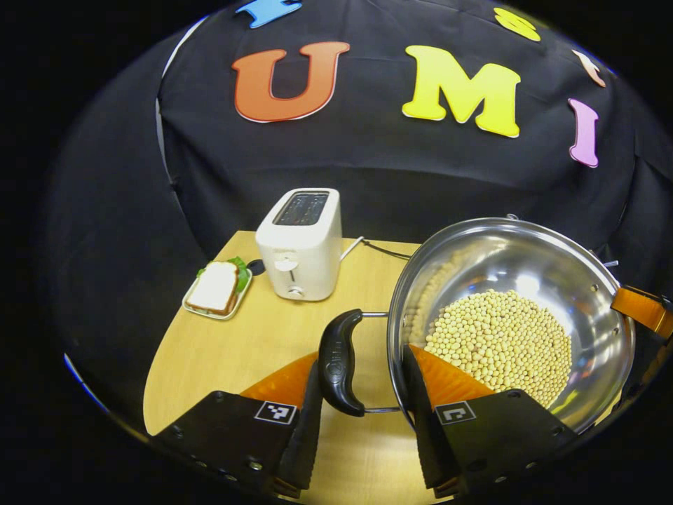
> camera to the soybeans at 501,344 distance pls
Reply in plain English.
I'd say 14.5 cm.
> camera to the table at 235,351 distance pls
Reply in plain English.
I'd say 32.4 cm.
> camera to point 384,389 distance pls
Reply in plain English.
I'd say 26.4 cm.
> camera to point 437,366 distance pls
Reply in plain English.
I'd say 10.2 cm.
